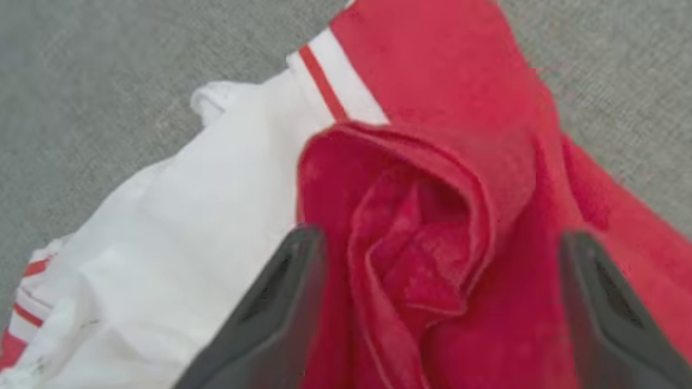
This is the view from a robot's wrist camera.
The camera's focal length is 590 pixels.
What is the distance between the camera and point x=651, y=270? In m, please. Digits only. -> 0.126
What is the distance between the camera and the garment @ x=443, y=385? In m, please. Digits only. -> 0.125
What is the distance between the camera and point x=434, y=17? In m, please. Digits only. -> 0.166
What is the distance between the camera and point x=624, y=304? In m, please. Digits only. -> 0.083
What is the distance between the camera and point x=594, y=59? In m, please. Digits only. -> 0.165
What is the distance between the camera and point x=451, y=225? In m, please. Digits only. -> 0.121
